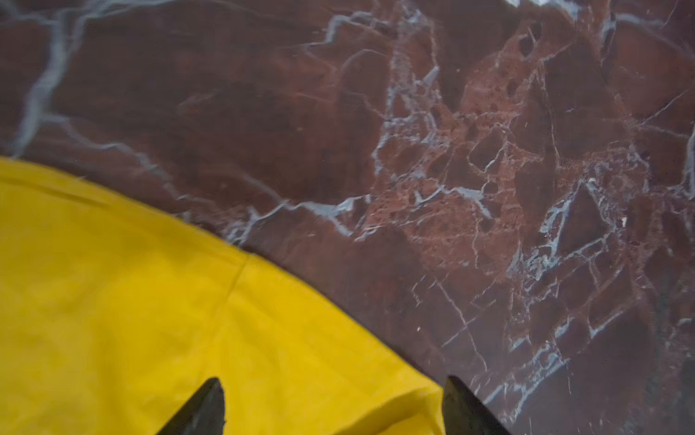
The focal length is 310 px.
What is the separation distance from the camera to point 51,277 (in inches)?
4.87

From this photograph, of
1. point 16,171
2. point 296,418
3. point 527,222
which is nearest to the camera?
point 16,171

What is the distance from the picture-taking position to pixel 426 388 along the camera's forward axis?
18.2 cm

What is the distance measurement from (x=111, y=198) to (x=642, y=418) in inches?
14.50

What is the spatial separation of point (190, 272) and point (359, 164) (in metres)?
0.096

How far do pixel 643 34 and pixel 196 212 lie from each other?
30.3 centimetres

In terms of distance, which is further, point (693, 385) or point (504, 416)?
point (693, 385)

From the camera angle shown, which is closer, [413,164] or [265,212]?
[265,212]

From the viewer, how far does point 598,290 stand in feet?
0.725

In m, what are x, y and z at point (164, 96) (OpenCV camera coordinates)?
(-0.082, -0.050, 0.135)

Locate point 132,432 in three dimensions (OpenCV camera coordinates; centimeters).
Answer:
(-9.7, 9.0, 13.5)

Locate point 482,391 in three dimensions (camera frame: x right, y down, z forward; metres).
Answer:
(0.082, 0.100, 0.196)

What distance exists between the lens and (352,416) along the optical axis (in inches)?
6.66

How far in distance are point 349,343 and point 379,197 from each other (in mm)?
74

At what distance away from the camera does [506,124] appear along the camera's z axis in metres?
0.191

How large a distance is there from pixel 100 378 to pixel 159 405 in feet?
0.090

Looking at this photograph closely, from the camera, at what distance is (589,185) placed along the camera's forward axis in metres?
0.214

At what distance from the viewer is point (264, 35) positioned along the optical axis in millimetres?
146

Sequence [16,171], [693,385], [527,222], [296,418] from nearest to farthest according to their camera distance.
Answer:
[16,171]
[296,418]
[527,222]
[693,385]

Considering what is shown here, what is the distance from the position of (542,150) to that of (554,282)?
0.080 metres

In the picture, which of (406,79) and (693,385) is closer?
(406,79)

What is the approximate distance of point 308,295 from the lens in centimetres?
15.7

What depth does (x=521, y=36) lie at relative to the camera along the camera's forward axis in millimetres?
191
